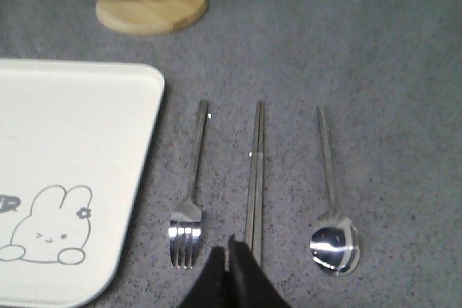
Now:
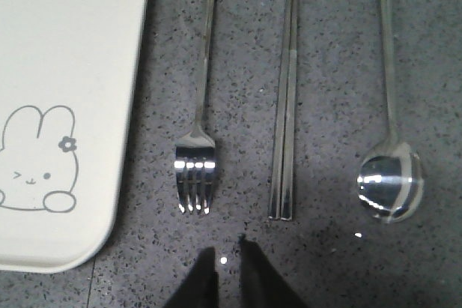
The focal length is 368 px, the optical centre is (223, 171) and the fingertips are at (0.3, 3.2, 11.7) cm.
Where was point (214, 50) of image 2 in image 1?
[202, 152]
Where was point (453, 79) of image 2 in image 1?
[376, 175]
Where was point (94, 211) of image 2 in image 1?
[100, 263]
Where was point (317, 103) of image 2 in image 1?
[278, 189]
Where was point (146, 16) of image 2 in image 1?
[155, 125]
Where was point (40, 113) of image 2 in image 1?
[64, 190]
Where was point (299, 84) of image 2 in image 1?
[265, 176]
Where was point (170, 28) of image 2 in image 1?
[171, 137]
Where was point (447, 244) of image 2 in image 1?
[383, 292]
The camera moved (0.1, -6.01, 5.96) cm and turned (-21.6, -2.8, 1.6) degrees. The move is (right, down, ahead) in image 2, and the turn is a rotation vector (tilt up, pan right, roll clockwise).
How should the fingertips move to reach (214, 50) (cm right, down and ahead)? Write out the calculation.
In image 1: (202, 152)
Lens distortion: small
Without the rotation = (202, 152) rotated by (21.6, 2.8, -1.6) degrees = (216, 3)
Shift in y = 3 - 50 = -47 px
Pixels from centre = 3 - 171 = -168 px
Depth = (focal length * move down - pixels from centre * move ahead) / shift = (368 * (-6.01) - (-168) * 5.96) / (-47) = (-2211.68 - (-1001.28)) / (-47) = -1210.4 / (-47) = 25.8 cm
Right of the camera = (x - centre x) * depth / focal length = (214 - 223) * 25.8 / 368 = -0.6 cm
Down from the camera = (y - centre y) * depth / focal length = (50 - 171) * 25.8 / 368 = -8.5 cm
From the fingertips = (right, down, depth) - fingertips = (-0.6, -8.5, 25.8) - (0.3, 3.2, 11.7) = (-0.9, -11.7, 14.1) cm
Is that point where the fingertips would close? no
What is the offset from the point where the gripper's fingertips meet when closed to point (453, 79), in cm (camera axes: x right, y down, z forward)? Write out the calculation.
In image 1: (376, 175)
Lens distortion: small
Without the rotation = (376, 175) rotated by (21.6, 2.8, -1.6) degrees = (408, 23)
Shift in y = 23 - 79 = -56 px
Pixels from centre = 23 - 171 = -148 px
Depth = (focal length * move down - pixels from centre * move ahead) / shift = (368 * (-6.01) - (-148) * 5.96) / (-56) = (-2211.68 - (-882.08)) / (-56) = -1329.6 / (-56) = 23.7 cm
Right of the camera ~ 14.6 cm
Down from the camera ~ -5.9 cm
From the fingertips = (right, down, depth) - fingertips = (14.6, -5.9, 23.7) - (0.3, 3.2, 11.7) = (14.3, -9.1, 12.0) cm
Is that point where the fingertips would close? no
